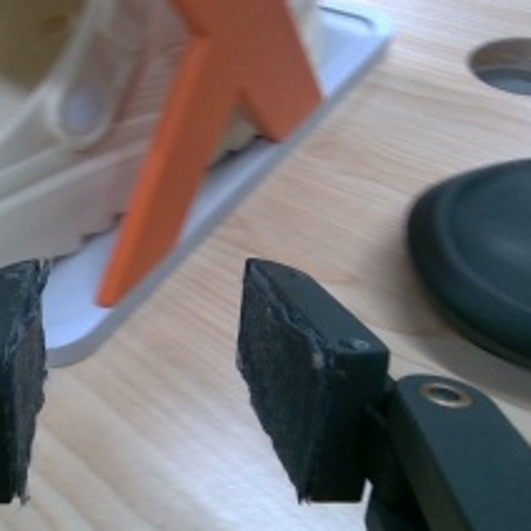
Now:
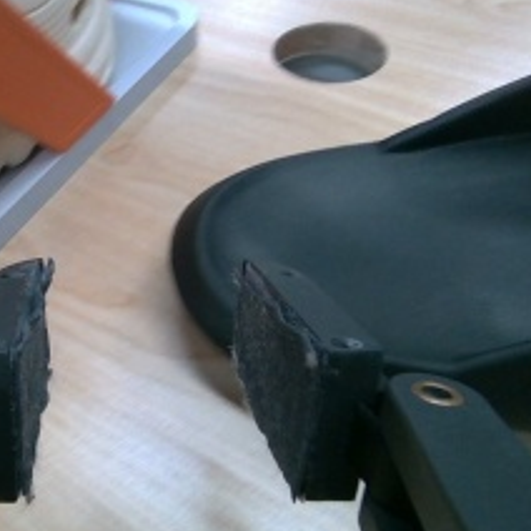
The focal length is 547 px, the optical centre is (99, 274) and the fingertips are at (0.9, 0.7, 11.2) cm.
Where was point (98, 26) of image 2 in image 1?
[315, 29]
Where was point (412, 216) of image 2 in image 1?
out of view
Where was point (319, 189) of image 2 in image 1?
out of view
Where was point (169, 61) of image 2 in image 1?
[365, 66]
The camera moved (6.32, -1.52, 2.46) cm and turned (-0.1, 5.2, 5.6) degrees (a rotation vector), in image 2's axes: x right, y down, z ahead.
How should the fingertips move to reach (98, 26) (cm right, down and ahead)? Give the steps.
In image 1: (315, 29)
Lens distortion: small
With the camera's turn undone = (315, 29) rotated by (0.1, -5.2, -5.6) degrees = (236, 18)
Parallax in x = 236 - 98 = 138 px
Pixels from centre = 236 - 99 = 137 px
Depth = (focal length × move right - pixels from centre × move ahead) / parallax = (547 × 6.32 - 137 × 2.46) / 138 = (3457.04 - 337.02) / 138 = 3120.02 / 138 = 22.6 cm
Right of the camera = (x - centre x) × depth / focal length = (98 - 99) × 22.6 / 547 = 0.0 cm
Down from the camera = (y - centre y) × depth / focal length = (26 - 274) × 22.6 / 547 = -10.2 cm
Offset = (right, down, depth) - fingertips = (0.0, -10.2, 22.6) - (0.9, 0.7, 11.2) = (-0.9, -10.9, 11.4) cm
Between the fingers? no
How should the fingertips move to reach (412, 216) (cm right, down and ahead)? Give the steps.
In image 1: out of view, so can't triangulate
Depth by eye ≈ 15.6 cm
Right of the camera = (x - centre x) × depth / focal length = (412 - 99) × 15.6 / 547 = 8.9 cm
Down from the camera = (y - centre y) × depth / focal length = (216 - 274) × 15.6 / 547 = -1.7 cm
Offset = (right, down, depth) - fingertips = (8.9, -1.7, 15.6) - (0.9, 0.7, 11.2) = (8.0, -2.4, 4.4) cm
Between the fingers? no
